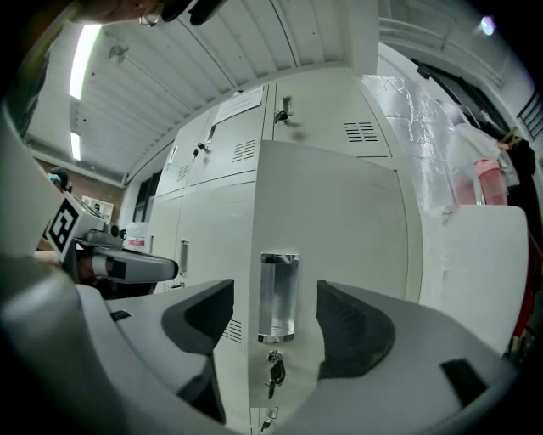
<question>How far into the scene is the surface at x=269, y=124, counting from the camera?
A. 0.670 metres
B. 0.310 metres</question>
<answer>B.</answer>
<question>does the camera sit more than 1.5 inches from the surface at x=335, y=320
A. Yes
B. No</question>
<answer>A.</answer>
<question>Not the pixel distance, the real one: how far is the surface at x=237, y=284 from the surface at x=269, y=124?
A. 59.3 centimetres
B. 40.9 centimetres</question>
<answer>B.</answer>
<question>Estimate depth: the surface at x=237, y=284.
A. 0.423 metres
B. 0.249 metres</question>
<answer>B.</answer>
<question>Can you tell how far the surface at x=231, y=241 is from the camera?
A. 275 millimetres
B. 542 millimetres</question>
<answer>A.</answer>
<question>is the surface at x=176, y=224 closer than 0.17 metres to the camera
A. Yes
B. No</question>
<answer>B.</answer>
